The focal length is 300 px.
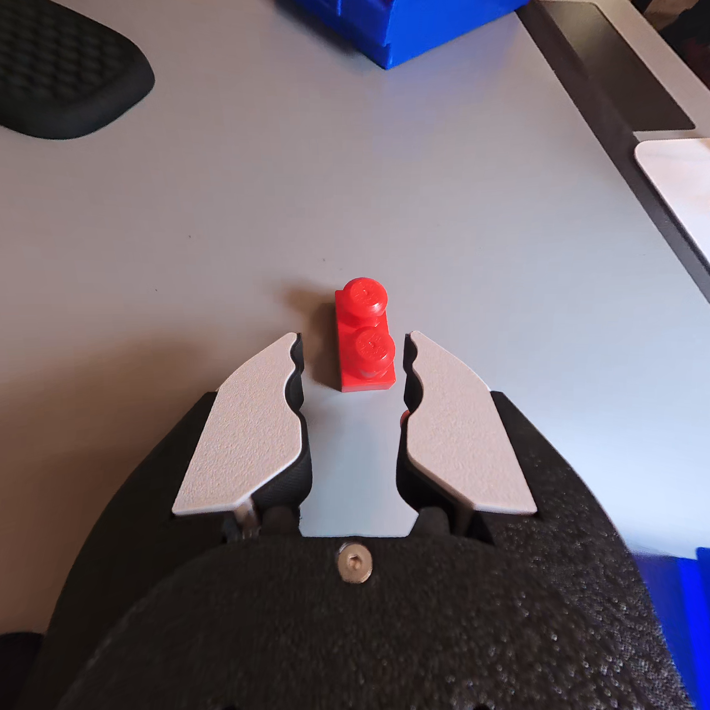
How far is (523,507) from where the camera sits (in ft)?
0.202

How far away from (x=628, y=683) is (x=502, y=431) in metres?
0.046

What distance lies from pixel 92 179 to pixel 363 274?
217 millimetres

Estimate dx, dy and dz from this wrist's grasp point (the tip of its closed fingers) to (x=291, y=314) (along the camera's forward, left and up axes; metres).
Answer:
(0.058, 0.043, 0.019)

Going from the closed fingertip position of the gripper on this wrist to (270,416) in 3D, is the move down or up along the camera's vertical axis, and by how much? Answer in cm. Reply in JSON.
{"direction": "down", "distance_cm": 2.6}

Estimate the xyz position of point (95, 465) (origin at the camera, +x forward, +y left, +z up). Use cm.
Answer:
(16.0, 14.0, -5.9)

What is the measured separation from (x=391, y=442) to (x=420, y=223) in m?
0.174

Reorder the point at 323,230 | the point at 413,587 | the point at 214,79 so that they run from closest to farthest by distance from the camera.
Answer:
the point at 413,587, the point at 323,230, the point at 214,79

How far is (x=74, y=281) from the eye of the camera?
19.5 cm

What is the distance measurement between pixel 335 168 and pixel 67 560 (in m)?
0.306

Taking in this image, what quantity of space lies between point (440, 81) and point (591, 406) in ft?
1.142

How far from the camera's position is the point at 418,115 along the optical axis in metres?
0.289

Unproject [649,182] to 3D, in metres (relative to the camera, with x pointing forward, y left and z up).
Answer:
(0.289, -0.286, 0.168)

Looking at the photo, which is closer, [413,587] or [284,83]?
[413,587]

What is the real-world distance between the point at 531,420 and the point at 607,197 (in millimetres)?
237

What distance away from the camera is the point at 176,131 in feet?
0.822

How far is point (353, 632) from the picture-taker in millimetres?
42

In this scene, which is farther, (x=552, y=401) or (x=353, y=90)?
(x=353, y=90)

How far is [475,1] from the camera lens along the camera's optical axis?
0.318 meters

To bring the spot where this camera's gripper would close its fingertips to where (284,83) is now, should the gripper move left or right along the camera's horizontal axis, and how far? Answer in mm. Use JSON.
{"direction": "left", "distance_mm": 67}

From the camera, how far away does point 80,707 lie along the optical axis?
0.120 feet

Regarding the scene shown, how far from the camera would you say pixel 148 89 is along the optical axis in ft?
0.852

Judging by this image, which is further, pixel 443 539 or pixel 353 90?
pixel 353 90

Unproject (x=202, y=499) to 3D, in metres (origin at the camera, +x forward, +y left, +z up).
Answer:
(0.063, 0.032, -0.031)

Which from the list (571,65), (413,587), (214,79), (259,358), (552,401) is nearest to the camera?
(413,587)

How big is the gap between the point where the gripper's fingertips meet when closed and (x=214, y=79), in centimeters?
31.1

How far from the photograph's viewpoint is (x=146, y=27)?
0.966 ft
